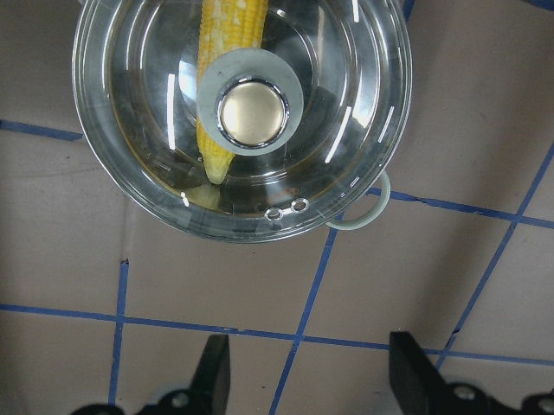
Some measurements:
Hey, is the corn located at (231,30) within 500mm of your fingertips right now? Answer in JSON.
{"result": true}
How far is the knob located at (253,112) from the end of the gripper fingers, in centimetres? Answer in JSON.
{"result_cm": 14}
